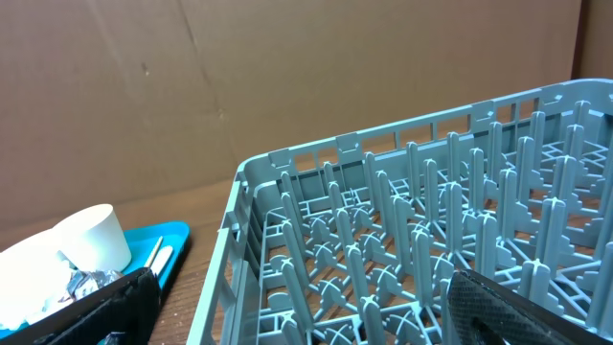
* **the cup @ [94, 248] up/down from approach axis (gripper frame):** 18.8 centimetres down.
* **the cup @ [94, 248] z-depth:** 40.3 centimetres.
